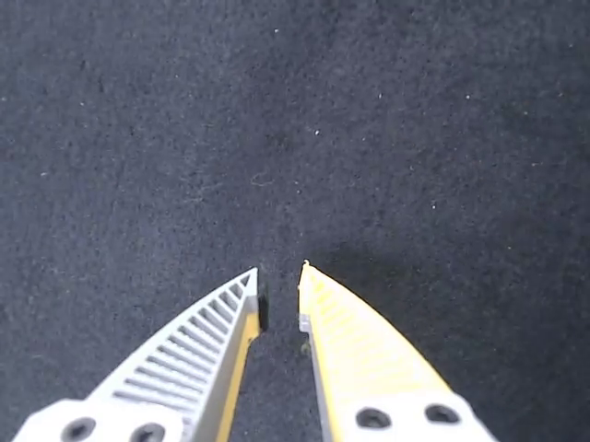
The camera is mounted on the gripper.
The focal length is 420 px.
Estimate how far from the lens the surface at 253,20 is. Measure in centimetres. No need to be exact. 14
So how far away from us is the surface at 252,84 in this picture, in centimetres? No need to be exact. 14
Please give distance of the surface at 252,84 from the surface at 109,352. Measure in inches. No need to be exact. 4
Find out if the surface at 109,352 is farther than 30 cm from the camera No
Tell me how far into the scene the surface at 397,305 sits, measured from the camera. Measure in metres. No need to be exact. 0.13
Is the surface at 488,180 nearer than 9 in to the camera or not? Yes
